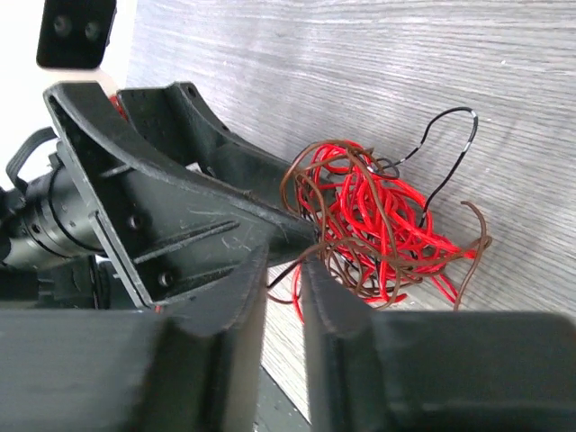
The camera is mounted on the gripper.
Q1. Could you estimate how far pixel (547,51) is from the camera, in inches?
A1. Roughly 5.7 inches

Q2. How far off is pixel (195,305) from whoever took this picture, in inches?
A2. Roughly 3.4 inches

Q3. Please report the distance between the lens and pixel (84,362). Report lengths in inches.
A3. Roughly 1.2 inches

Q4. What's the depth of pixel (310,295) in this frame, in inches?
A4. Roughly 3.8 inches

